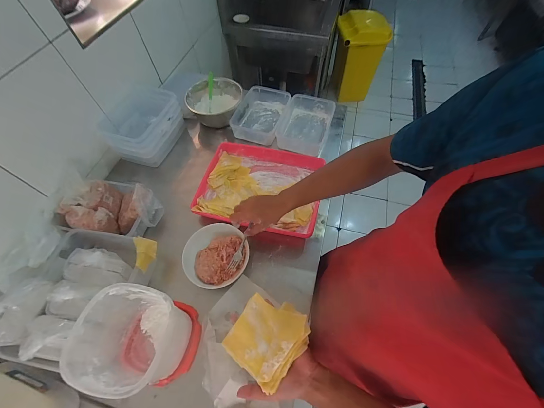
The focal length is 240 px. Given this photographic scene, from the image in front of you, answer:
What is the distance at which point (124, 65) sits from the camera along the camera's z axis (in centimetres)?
81.1

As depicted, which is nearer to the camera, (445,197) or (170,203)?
(445,197)

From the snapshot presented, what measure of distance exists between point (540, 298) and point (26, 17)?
0.946 metres

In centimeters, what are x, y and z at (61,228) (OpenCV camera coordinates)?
(-56.7, 6.5, 65.3)

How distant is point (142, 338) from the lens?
1.874 ft

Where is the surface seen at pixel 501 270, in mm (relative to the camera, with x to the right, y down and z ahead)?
(172, 50, 181)

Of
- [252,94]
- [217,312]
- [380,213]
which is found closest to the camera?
[217,312]

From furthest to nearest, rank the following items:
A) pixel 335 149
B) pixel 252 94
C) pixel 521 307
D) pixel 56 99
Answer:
pixel 252 94, pixel 335 149, pixel 56 99, pixel 521 307

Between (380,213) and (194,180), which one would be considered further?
(380,213)

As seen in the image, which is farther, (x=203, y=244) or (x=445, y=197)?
(x=203, y=244)

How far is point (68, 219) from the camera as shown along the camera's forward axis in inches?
25.00

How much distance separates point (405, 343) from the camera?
0.265m

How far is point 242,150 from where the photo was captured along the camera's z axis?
821mm

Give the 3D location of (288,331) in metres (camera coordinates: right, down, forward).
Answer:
(0.028, 0.219, 0.416)

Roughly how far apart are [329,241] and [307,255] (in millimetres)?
929

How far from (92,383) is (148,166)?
62.5 centimetres

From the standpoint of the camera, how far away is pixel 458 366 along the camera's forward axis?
0.200 meters

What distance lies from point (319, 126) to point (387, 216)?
112.1cm

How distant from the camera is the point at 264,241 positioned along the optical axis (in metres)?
0.688

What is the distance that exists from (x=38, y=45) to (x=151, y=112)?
1.072 ft

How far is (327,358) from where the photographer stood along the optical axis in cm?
51.4

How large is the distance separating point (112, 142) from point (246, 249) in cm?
54.2

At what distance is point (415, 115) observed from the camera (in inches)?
83.31
